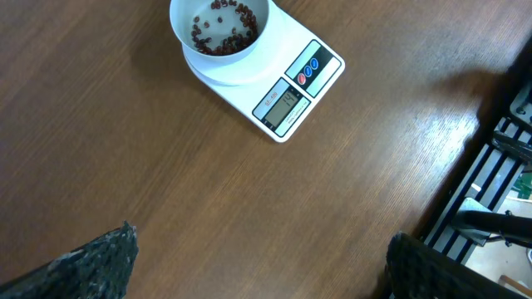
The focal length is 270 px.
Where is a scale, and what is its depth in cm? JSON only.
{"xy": [274, 84], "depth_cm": 37.7}
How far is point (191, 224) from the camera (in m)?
0.376
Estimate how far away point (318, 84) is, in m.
0.384
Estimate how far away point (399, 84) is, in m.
0.400
